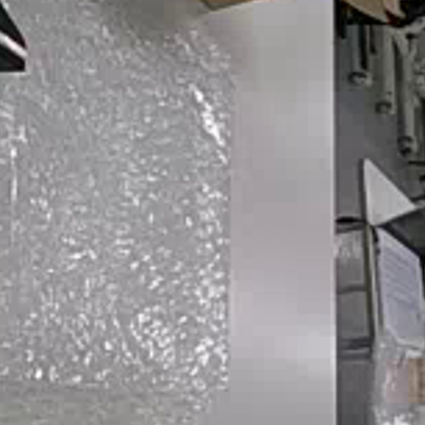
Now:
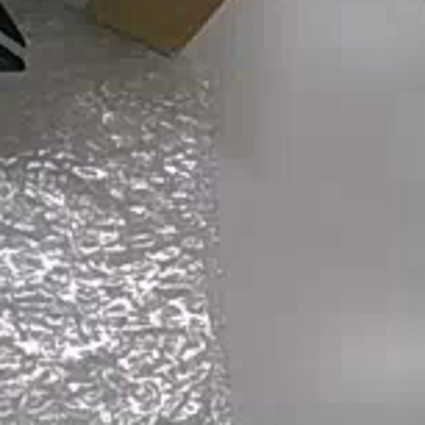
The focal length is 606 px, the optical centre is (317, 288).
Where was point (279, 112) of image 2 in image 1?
[246, 95]
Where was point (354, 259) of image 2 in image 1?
[273, 207]
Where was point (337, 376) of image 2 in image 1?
[258, 278]
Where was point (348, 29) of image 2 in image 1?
[286, 42]
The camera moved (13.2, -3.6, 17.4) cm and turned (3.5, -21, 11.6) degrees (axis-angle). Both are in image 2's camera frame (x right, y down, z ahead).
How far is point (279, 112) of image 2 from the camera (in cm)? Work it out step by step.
Match in image 1: (246, 95)
Lens distortion: small
With the camera's turn undone = (246, 95) rotated by (-3.5, 21, -11.6) degrees = (435, 128)
Parallax in x = 435 - 279 = 156 px
Pixels from centre = 435 - 317 = 118 px
Depth = (focal length * move right - pixels from centre * move ahead) / parallax = (606 * 13.2 - 118 * 17.4) / 156 = (7999.2 - 2053.2) / 156 = 5946 / 156 = 38.1 cm
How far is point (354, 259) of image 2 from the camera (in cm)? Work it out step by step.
Match in image 1: (273, 207)
Lens distortion: small
With the camera's turn undone = (273, 207) rotated by (-3.5, 21, -11.6) degrees = (486, 230)
Parallax in x = 486 - 354 = 132 px
Pixels from centre = 486 - 317 = 169 px
Depth = (focal length * move right - pixels from centre * move ahead) / parallax = (606 * 13.2 - 169 * 17.4) / 132 = (7999.2 - 2940.6) / 132 = 5058.6 / 132 = 38.3 cm
